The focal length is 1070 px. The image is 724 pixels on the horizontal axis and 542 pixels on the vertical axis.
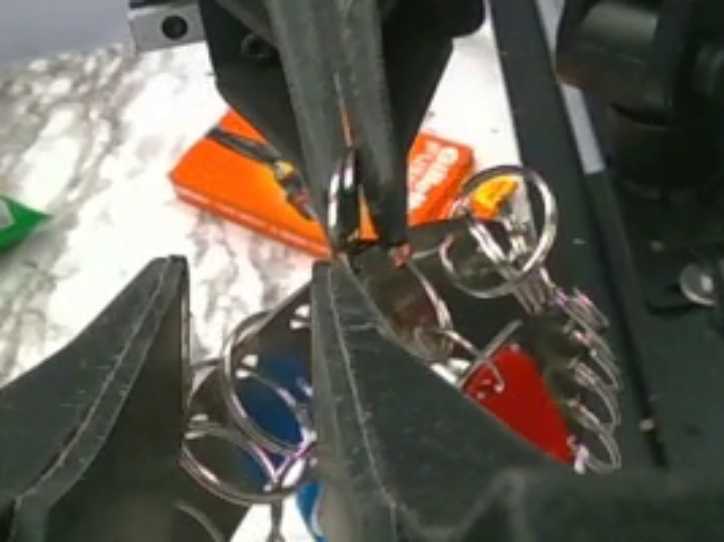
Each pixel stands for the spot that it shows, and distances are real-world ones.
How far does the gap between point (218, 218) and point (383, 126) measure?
529 mm

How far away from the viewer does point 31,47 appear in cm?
89.2

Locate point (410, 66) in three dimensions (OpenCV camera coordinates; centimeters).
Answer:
(1.0, -4.1, 21.0)

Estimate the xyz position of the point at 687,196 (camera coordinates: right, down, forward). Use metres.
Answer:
(0.180, -0.043, 0.601)

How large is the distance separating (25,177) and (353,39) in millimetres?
635

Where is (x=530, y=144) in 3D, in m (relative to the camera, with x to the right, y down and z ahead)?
(0.105, -0.080, 0.672)

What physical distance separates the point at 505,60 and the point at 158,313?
2.090 ft

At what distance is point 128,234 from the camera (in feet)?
2.278

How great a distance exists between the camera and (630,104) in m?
0.548

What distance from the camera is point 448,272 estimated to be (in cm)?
18.0

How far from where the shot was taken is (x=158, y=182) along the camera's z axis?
720 mm

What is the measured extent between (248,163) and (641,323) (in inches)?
10.31

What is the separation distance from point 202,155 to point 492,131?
0.622 ft

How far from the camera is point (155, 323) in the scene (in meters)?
0.116

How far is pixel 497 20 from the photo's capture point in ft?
2.492

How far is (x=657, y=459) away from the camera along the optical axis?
0.532 m

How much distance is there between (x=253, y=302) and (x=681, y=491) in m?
0.605

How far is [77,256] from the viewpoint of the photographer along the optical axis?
69.1cm
